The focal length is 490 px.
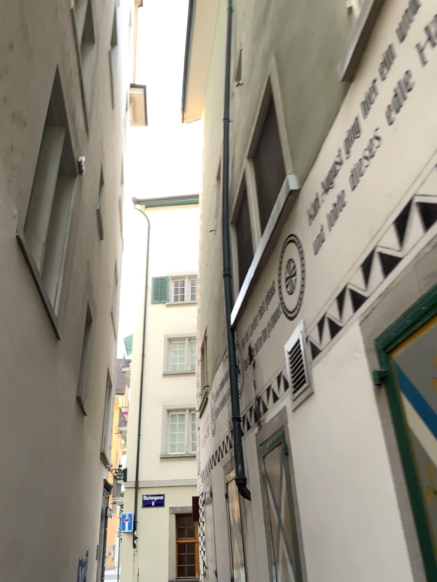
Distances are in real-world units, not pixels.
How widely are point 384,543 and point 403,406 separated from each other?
0.72 m

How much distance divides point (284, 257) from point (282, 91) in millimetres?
1358

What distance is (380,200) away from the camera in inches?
95.7

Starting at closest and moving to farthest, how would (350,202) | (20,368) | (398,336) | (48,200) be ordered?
(398,336)
(350,202)
(20,368)
(48,200)

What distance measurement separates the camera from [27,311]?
3.56 meters

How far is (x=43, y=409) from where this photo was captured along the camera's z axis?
14.8ft

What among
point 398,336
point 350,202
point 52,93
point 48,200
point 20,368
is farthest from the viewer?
point 48,200

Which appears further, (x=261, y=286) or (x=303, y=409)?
(x=261, y=286)

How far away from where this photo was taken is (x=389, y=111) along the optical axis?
2365 mm

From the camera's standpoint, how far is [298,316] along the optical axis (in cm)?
379

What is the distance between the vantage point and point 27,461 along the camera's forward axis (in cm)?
402

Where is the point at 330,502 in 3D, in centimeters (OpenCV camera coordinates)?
(69, 133, 304)

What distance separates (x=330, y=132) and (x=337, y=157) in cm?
19

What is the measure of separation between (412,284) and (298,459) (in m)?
2.08

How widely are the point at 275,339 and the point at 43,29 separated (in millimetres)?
3156

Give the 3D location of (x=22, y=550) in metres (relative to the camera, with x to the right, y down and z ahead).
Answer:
(-1.57, 2.08, 3.90)

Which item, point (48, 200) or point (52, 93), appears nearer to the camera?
point (52, 93)

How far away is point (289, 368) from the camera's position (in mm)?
3902

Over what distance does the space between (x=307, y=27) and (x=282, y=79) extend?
1.56ft

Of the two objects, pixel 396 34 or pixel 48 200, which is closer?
pixel 396 34

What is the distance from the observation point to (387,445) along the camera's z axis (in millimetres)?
2301

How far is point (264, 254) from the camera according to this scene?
4.83 meters

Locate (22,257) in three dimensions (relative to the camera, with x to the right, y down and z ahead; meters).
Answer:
(-1.41, -0.23, 3.51)
